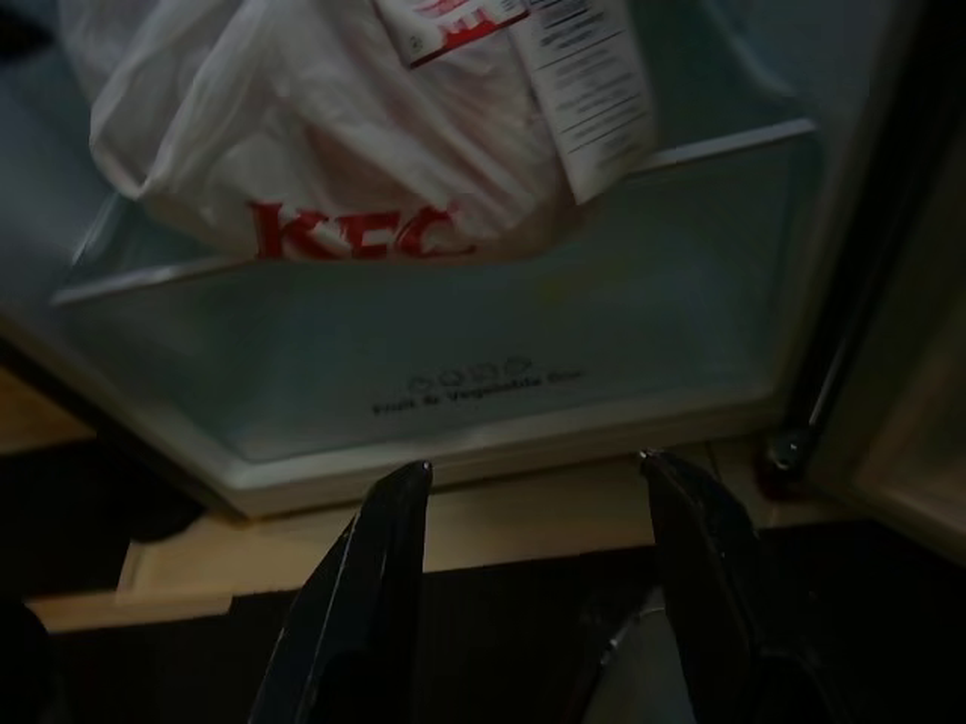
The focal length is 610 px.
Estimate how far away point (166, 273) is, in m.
0.356
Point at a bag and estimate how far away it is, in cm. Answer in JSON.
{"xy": [349, 151], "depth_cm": 24.1}
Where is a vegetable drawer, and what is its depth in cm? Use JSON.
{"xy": [529, 364], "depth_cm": 45.7}
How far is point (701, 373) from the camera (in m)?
0.482
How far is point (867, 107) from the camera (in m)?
0.281
